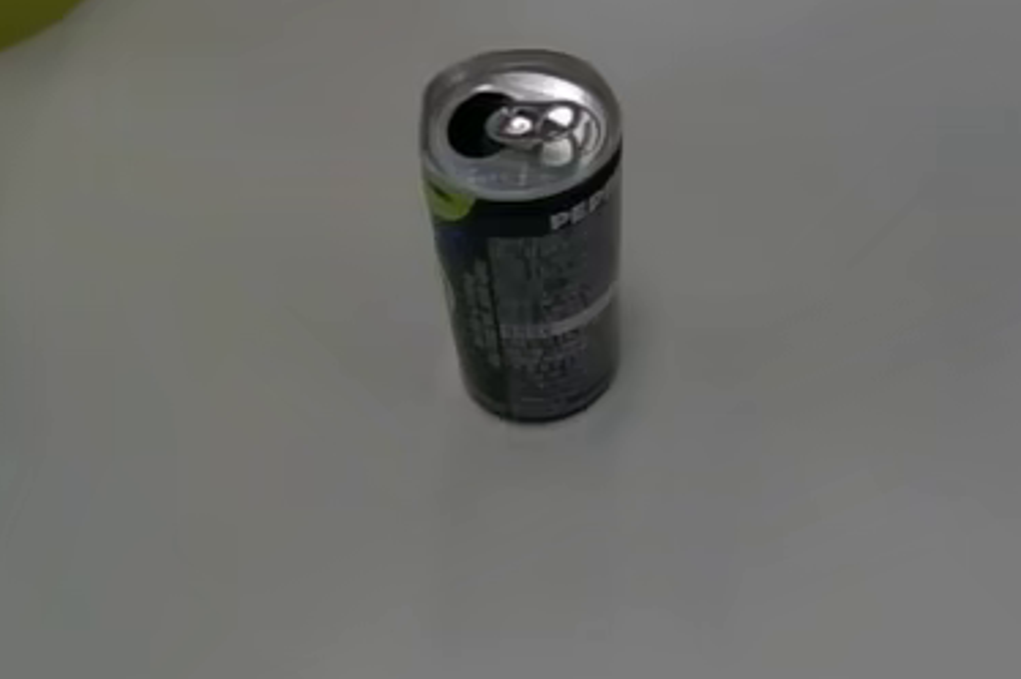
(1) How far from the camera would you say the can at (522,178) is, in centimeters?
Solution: 25.9 cm.
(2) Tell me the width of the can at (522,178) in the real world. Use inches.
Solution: 1.9 in.
